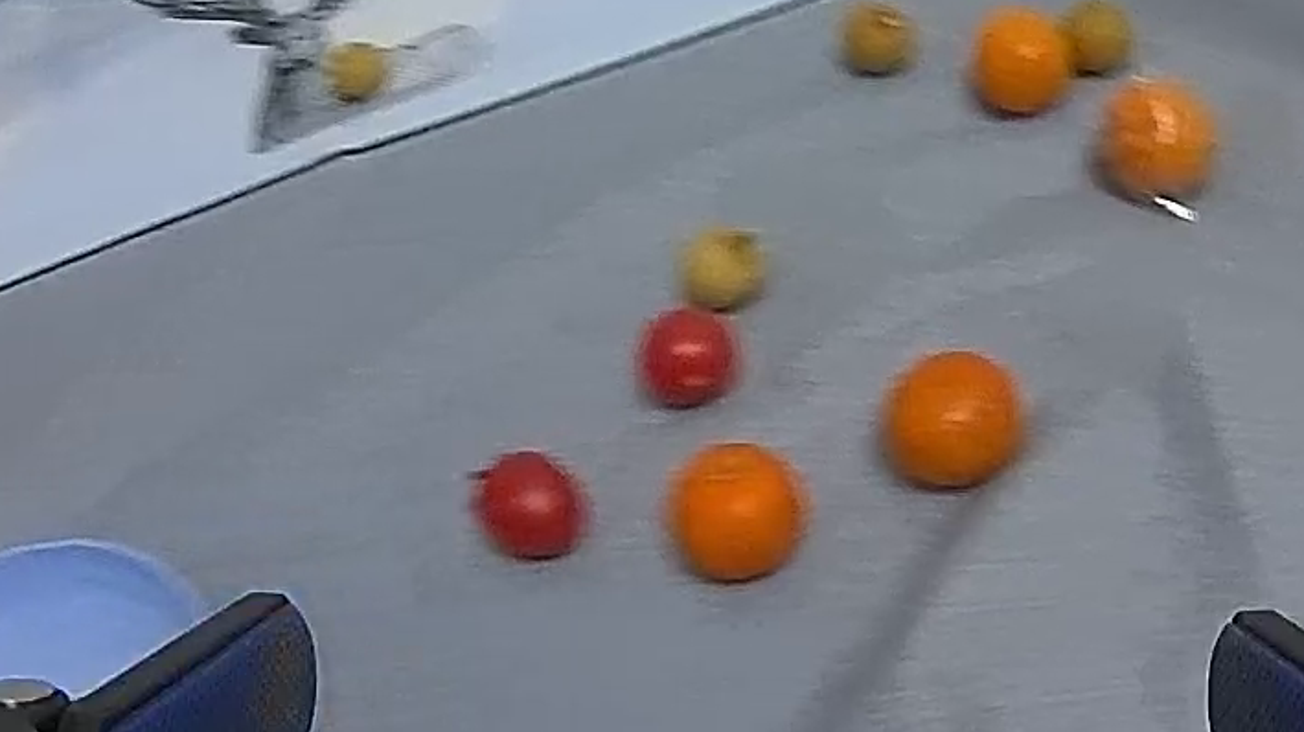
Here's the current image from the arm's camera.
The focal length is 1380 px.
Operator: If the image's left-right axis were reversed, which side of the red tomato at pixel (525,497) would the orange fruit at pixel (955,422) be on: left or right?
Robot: Left.
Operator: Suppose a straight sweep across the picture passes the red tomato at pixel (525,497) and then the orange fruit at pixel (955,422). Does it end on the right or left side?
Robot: Right.
